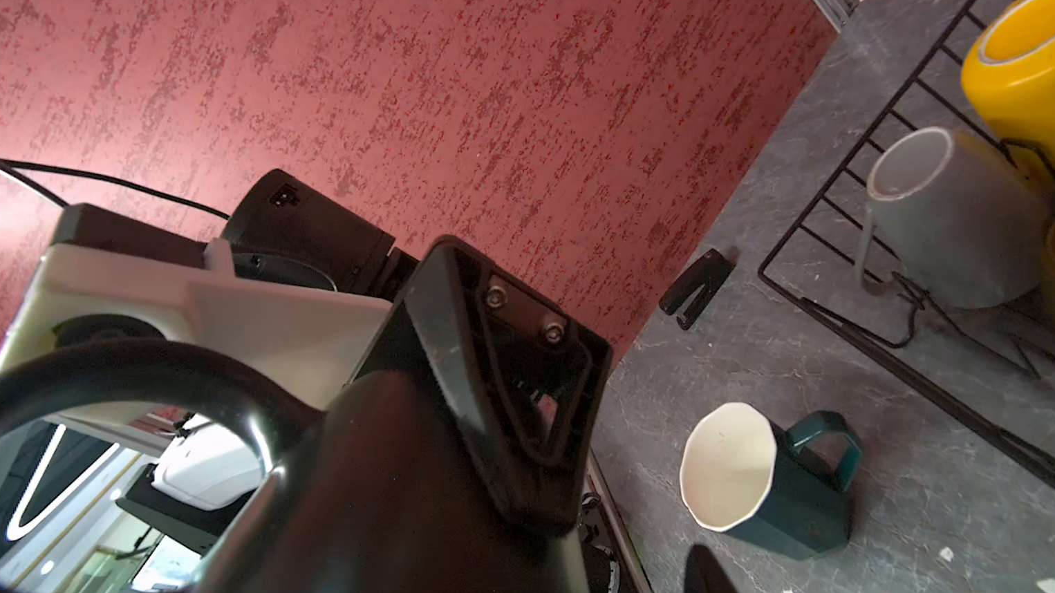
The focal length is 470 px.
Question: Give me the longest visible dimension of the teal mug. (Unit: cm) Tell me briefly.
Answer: I make the teal mug about 11.8 cm.

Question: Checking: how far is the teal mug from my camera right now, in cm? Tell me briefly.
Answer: Roughly 36.1 cm.

